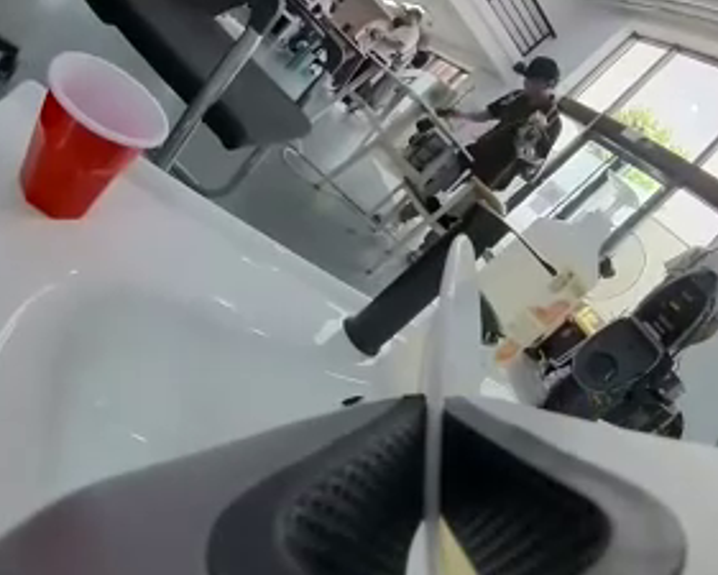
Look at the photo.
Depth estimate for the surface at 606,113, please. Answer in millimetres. 4362 millimetres
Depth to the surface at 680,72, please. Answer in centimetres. 360.3 centimetres
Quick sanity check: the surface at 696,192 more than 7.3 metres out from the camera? no
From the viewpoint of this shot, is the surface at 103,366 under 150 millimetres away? no
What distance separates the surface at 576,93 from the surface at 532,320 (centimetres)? 633.0 centimetres
